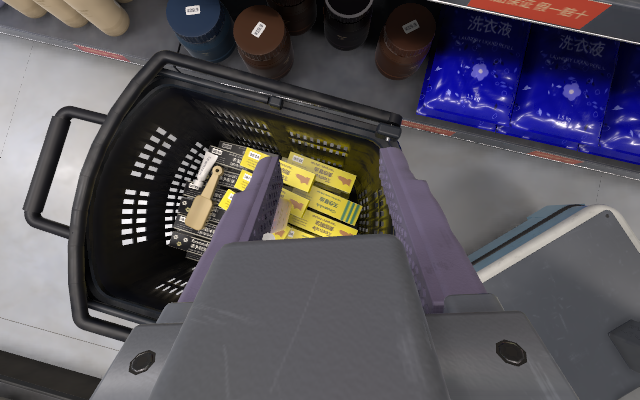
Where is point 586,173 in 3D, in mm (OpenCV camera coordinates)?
(713, -71, 826)

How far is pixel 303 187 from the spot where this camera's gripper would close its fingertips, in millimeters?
453

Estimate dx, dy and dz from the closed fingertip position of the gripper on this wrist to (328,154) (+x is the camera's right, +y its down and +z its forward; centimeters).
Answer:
(1.2, -7.3, 45.4)

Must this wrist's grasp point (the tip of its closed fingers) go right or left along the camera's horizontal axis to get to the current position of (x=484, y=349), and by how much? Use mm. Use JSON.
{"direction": "right", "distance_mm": 24}

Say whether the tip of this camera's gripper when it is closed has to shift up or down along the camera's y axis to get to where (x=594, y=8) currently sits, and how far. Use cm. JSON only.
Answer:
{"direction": "up", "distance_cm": 16.7}

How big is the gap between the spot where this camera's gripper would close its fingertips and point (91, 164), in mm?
445

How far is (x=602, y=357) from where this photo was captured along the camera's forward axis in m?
0.59

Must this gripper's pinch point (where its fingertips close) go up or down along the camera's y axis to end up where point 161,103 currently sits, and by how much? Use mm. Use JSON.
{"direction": "up", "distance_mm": 146}

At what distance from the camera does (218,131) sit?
687 mm

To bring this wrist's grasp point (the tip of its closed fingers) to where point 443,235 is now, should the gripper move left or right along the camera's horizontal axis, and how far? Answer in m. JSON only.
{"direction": "right", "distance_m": 0.033}

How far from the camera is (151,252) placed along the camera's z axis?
2.050ft

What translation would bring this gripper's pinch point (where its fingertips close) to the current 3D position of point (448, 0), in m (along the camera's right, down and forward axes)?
(0.134, -0.197, 0.167)

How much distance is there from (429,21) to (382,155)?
583 mm

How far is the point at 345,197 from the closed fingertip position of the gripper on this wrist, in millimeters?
558

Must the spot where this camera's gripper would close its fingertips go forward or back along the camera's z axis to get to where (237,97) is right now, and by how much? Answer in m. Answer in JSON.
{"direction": "forward", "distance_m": 0.317}

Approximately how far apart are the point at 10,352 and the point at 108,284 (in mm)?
697

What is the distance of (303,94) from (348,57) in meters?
0.35

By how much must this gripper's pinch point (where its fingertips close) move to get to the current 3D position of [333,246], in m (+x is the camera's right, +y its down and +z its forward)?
(-0.003, 0.026, -0.119)

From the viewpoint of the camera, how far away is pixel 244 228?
0.11m

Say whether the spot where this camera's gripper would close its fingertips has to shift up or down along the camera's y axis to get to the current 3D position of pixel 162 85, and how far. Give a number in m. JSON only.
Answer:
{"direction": "up", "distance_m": 0.164}
